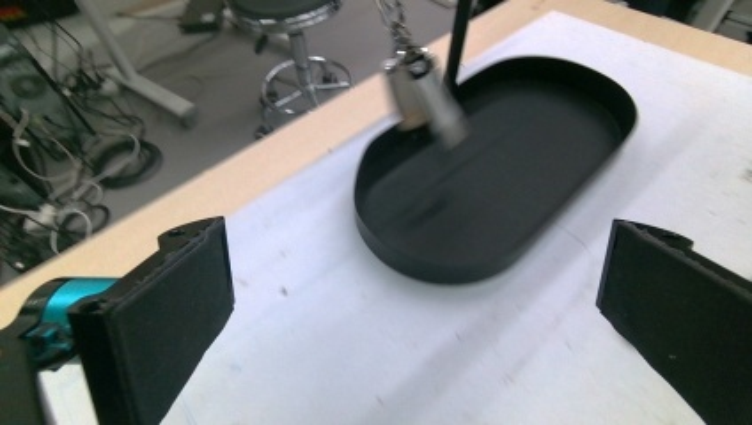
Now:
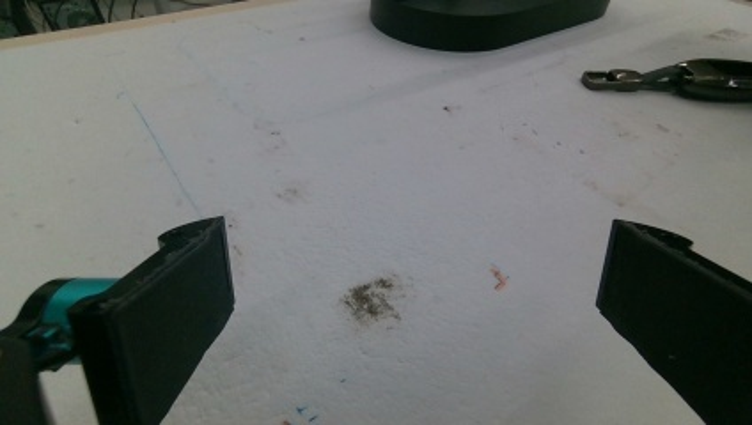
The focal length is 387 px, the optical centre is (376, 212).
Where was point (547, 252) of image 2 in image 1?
out of view
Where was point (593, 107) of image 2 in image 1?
[640, 385]
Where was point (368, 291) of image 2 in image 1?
out of view
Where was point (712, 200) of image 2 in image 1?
out of view
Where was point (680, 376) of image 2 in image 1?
on the gripper
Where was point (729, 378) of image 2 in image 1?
on the gripper
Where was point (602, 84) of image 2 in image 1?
hidden
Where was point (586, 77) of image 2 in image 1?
hidden
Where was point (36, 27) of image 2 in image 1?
out of view
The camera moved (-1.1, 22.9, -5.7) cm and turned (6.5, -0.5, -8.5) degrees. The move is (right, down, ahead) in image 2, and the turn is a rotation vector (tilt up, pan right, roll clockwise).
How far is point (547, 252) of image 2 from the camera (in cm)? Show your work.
Same point in image 1: out of view, so can't triangulate
Estimated depth ≈ 17.8 cm
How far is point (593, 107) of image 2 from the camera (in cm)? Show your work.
Same point in image 1: (640, 385)
Lens distortion: small
With the camera's turn undone = (640, 385) rotated by (-6.5, 0.5, 8.5) degrees = (629, 483)
Disparity in y = 483 - 107 = 376 px
Pixels from centre = 483 - 212 = 271 px
Depth = (focal length × move down - pixels from centre × move ahead) / disparity = (387 × 22.9 - 271 × (-5.7)) / 376 = (8862.3 - (-1544.7)) / 376 = 10407 / 376 = 27.7 cm
